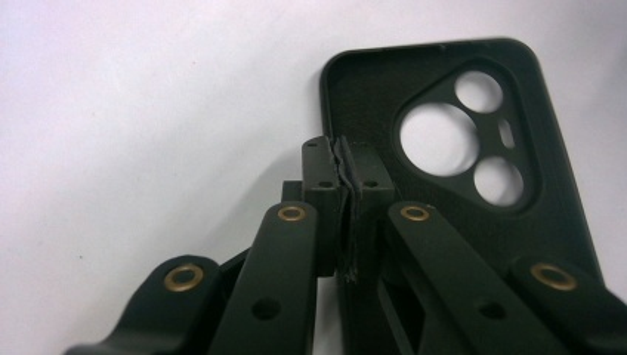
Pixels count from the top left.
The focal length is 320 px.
How far is the case at (370,95) from me, looking through this camera in inches? Leave out the unit.
4.7
Which is further into the scene, the surface at (620,197) or the surface at (466,290)?
surface at (620,197)
Say the depth of the surface at (620,255). Use inches. Leave out the unit.
4.7
